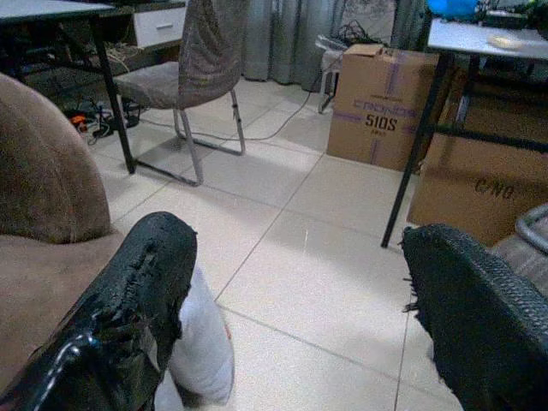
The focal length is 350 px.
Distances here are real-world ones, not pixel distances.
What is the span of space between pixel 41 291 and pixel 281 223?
0.893 metres

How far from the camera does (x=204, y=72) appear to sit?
4.422 ft

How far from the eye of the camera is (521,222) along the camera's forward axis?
72.9cm

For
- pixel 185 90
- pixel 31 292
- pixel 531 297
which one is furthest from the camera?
pixel 185 90

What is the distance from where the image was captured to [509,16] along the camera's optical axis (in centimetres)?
125.1

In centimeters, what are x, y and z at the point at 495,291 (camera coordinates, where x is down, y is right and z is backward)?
(1.6, 4.2, -6.5)

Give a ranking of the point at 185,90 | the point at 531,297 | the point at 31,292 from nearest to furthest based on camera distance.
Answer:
the point at 531,297 → the point at 31,292 → the point at 185,90

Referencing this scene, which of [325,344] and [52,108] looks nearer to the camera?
[52,108]

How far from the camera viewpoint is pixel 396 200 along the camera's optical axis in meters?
1.173

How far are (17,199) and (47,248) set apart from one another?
0.109 meters

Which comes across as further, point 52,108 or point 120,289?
point 52,108

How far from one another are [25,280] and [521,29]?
1643 millimetres

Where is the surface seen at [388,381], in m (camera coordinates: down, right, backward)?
(0.450, 0.293, -0.883)

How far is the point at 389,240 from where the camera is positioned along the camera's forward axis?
4.136 ft

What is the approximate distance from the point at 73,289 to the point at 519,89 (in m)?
1.192

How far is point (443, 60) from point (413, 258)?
1.004 metres

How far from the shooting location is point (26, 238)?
28.62 inches

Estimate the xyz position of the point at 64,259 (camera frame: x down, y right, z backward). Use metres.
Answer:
(0.109, -0.404, -0.679)

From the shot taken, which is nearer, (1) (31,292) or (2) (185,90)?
(1) (31,292)

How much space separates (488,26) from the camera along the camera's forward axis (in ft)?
4.206

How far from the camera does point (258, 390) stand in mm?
855

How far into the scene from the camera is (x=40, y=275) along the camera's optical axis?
0.631 m

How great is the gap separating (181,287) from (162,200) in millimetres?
1475
